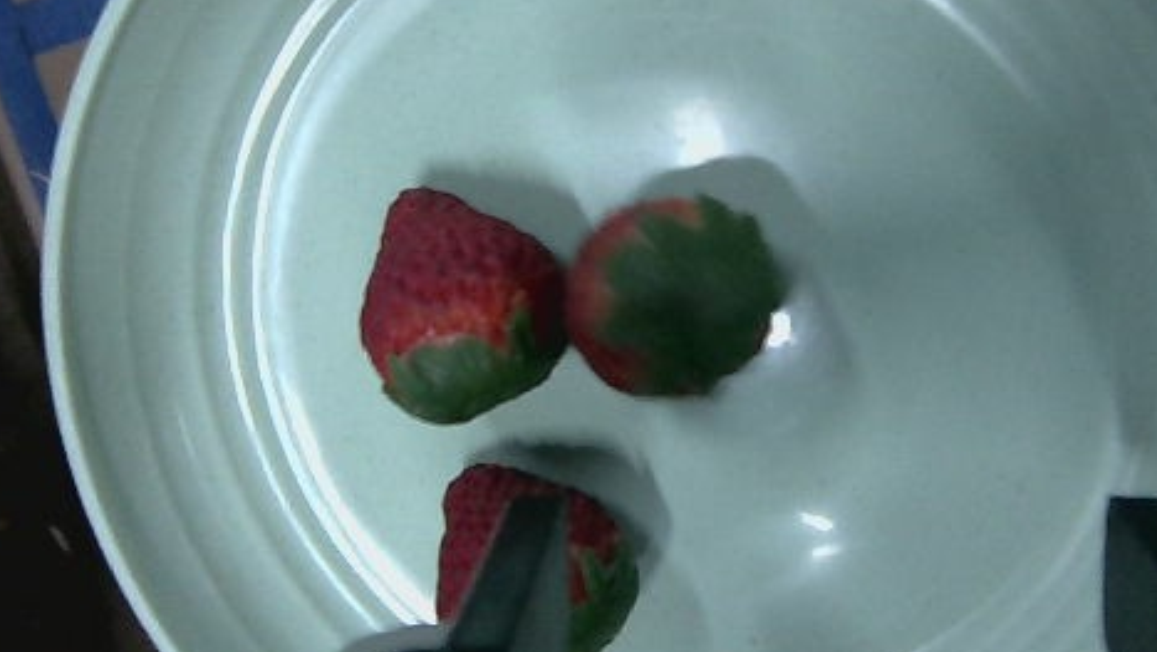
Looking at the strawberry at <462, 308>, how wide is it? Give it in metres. 0.033 m.
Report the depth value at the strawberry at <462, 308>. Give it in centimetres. 18.5 cm.
